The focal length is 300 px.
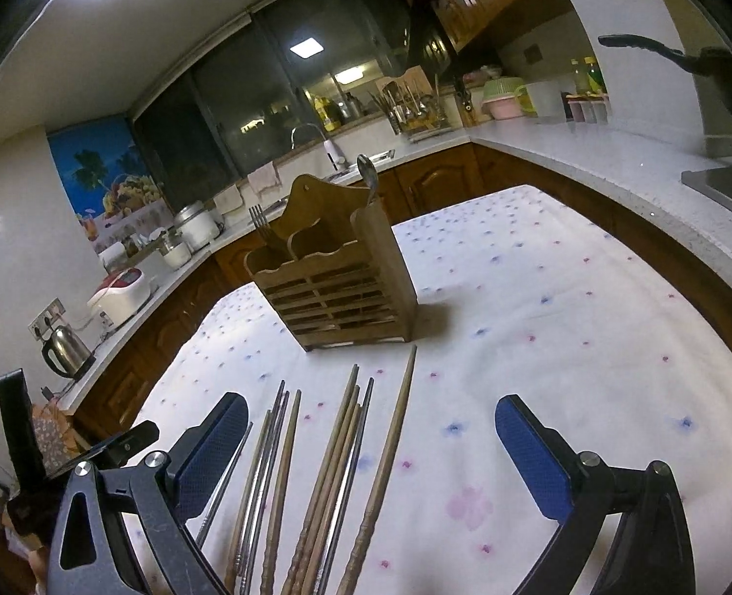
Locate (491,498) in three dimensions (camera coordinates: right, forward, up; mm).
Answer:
(75, 139, -119)

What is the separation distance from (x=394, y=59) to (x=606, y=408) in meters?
1.997

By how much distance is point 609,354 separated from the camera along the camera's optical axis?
0.170 m

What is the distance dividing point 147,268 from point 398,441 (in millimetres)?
1969

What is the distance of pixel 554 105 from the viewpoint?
71.4 centimetres

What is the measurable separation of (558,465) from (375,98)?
1671mm

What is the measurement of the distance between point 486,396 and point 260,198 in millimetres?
1944

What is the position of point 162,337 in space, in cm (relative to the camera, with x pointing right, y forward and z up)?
(-86.4, 105.8, -15.9)

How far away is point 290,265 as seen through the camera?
11.11 inches

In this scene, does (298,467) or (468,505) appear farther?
(298,467)

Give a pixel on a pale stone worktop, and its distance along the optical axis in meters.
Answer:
(583, 154), 0.398 meters

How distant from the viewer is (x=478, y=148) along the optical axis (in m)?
1.017

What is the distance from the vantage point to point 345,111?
1.549m

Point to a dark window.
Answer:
(227, 120)

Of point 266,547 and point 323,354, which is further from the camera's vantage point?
point 323,354

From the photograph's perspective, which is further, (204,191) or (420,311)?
(204,191)

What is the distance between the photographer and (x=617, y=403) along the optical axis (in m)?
0.139

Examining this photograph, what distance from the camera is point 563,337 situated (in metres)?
0.207

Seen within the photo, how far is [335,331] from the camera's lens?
1.057ft
